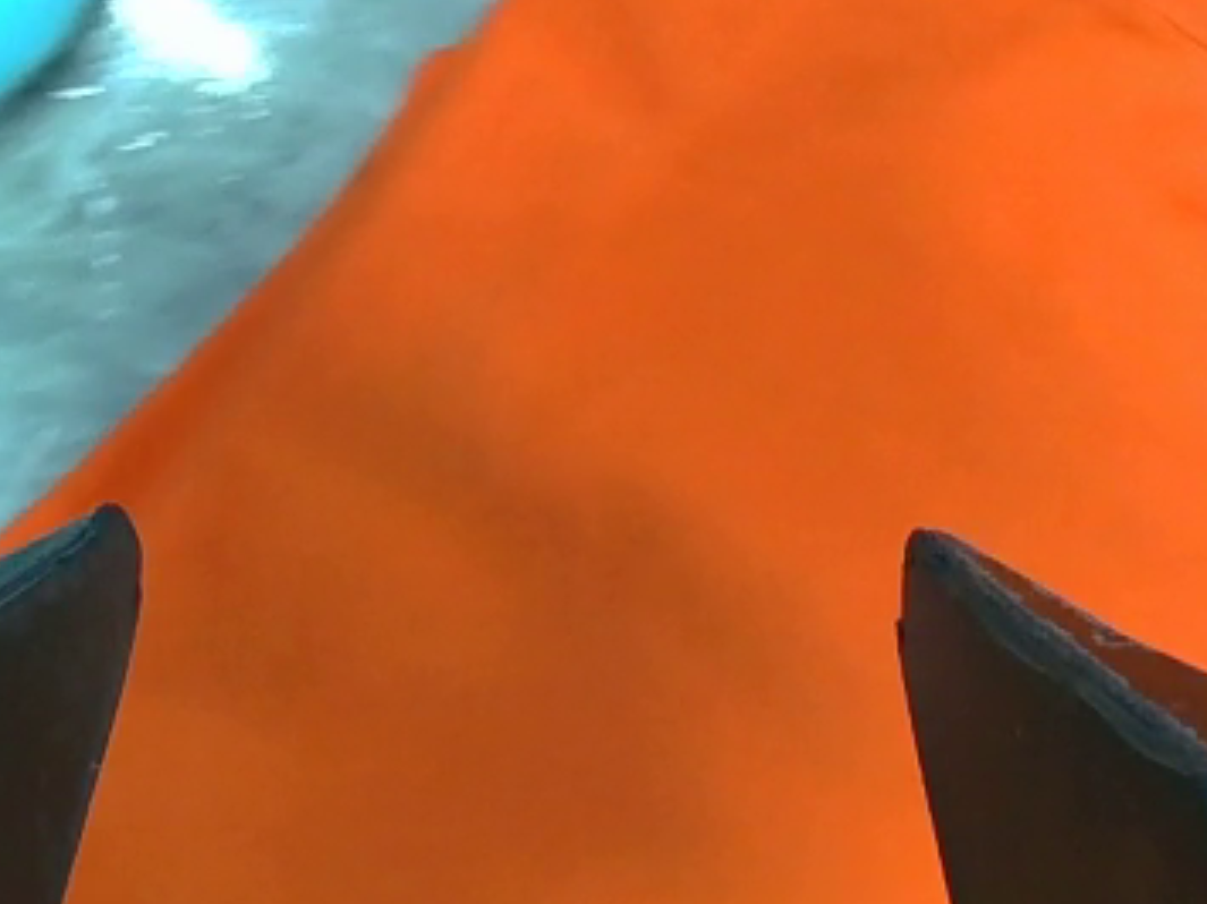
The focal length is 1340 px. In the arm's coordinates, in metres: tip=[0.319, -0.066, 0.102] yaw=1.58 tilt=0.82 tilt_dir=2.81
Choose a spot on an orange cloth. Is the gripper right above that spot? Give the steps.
Orange cloth: pixel (960, 144)
Where the gripper would land: (367, 444)
Gap right in the image: about 0.116 m
Gap up in the image: about 0.055 m
Image right, in the arm's axes = (cos(yaw), sin(yaw)) = (cos(1.58), sin(1.58)) = (-0.009, 1.000)
Image up, in the arm's axes = (-sin(yaw), cos(yaw)) = (-1.000, -0.009)
Move = gap right * image right + gap up * image up = 0.116 * (-0.009, 1.000) + 0.055 * (-1.000, -0.009) = (-0.056, 0.116) m
Target = tip + move = (0.319, -0.066) + (-0.056, 0.116) = (0.263, 0.050) m
Length of the move = sqrt((-0.056)^2 + 0.116^2) = 0.129 m
Lined up (within 0.02 m)? 0.129 >= 0.02, so no
